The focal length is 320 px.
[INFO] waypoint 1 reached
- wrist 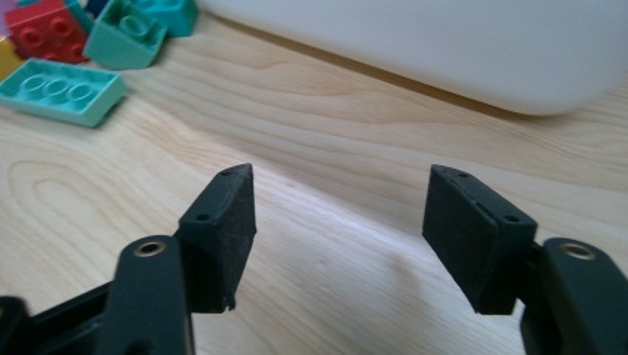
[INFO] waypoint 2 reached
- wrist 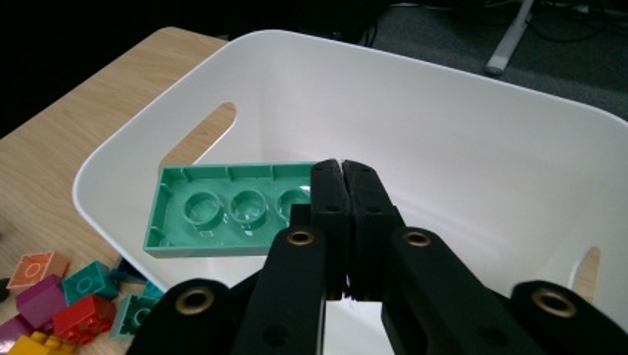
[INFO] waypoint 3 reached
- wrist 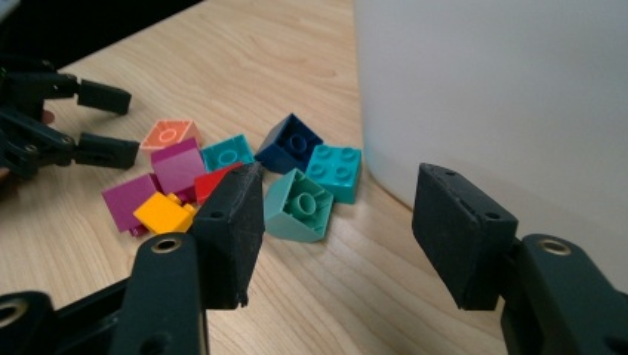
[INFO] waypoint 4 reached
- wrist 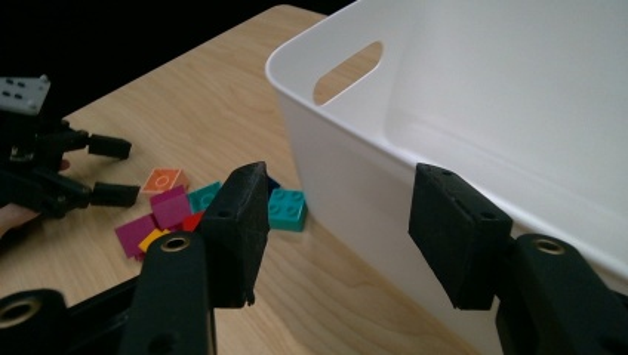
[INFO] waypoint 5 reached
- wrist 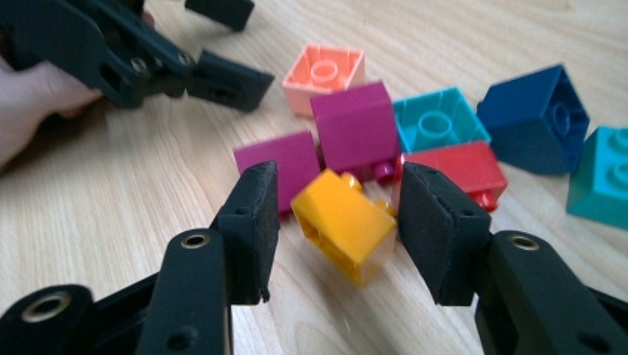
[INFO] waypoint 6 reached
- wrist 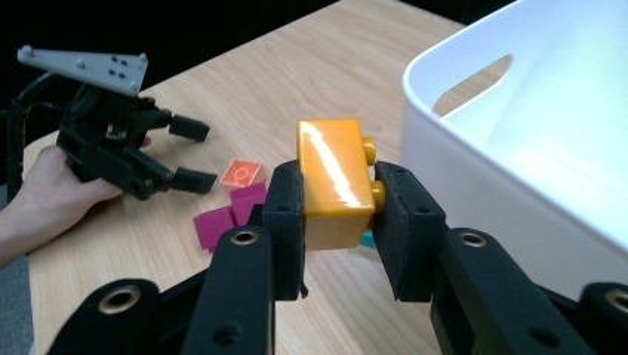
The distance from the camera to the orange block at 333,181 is 9.9 cm.
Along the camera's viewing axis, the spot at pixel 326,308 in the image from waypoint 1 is 11.3 cm out.
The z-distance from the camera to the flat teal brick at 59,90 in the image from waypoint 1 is 17.8 cm.
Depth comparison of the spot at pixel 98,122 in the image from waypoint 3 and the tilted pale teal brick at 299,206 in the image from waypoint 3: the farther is the spot at pixel 98,122 in the image from waypoint 3.
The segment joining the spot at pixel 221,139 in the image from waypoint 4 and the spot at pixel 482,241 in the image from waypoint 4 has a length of 34.7 cm.
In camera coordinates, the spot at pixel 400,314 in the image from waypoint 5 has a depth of 11.5 cm.
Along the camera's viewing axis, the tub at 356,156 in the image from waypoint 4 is 15.3 cm out.
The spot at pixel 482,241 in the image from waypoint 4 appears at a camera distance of 7.3 cm.
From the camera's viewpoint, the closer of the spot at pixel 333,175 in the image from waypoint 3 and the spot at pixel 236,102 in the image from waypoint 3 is the spot at pixel 333,175 in the image from waypoint 3.
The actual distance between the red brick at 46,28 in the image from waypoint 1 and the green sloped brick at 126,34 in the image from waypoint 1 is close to 4.4 cm.
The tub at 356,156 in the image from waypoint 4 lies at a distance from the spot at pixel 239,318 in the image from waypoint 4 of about 16.5 cm.
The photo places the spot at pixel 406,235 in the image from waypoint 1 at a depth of 12.5 cm.
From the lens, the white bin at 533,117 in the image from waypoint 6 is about 27.6 cm away.
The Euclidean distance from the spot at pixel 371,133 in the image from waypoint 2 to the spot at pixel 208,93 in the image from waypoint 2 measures 13.1 cm.
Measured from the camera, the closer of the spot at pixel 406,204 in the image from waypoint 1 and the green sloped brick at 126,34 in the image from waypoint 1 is the spot at pixel 406,204 in the image from waypoint 1.
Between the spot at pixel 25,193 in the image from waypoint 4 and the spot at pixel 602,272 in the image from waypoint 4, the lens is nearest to the spot at pixel 602,272 in the image from waypoint 4.
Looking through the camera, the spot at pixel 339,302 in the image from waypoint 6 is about 24.2 cm away.
